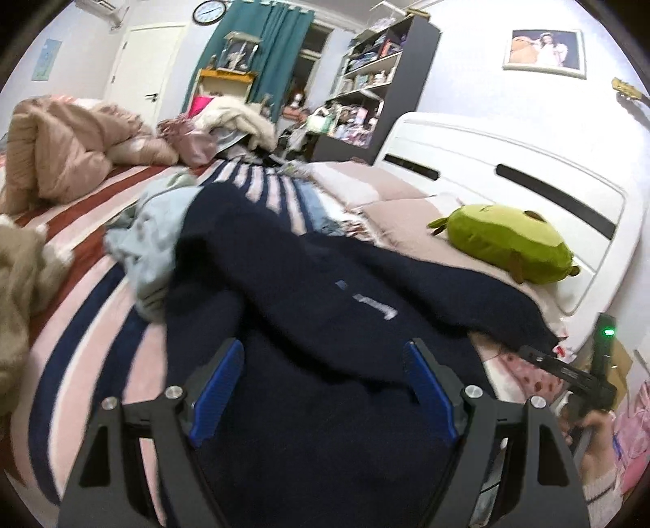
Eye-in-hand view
Operator: Which has more distance from the camera: the surface at [374, 74] or the surface at [187, 340]? Answer in a sentence.
Robot: When the surface at [187, 340] and the surface at [374, 74] are compared by camera distance, the farther is the surface at [374, 74].
Operator: The surface at [268, 100] vs the surface at [235, 439]: how much deeper into the scene is the first in mm? Answer in a sentence.
Robot: In this image, the surface at [268, 100] is behind the surface at [235, 439] by roughly 2072 millimetres.
Operator: From the camera's point of view, which is nearer: the surface at [436, 330] or the surface at [447, 262]? Answer in a sentence.
Robot: Weighing the surface at [436, 330] against the surface at [447, 262] for camera distance, the nearer is the surface at [436, 330].
Operator: What's the depth of the surface at [451, 278] in this frame in mm? Answer in a sentence.
Robot: In this image, the depth of the surface at [451, 278] is roughly 416 millimetres.
Operator: From the surface at [187, 340], how far is the surface at [235, 439] in mm? Answer in a sentence.
Robot: The surface at [235, 439] lies at a distance from the surface at [187, 340] of about 93 millimetres.
Operator: how far is it the surface at [268, 100] to the surface at [436, 330]
Report lengths in mm. Answer in a sentence.
Robot: The estimated distance from the surface at [436, 330] to the surface at [268, 100] is 2842 millimetres.
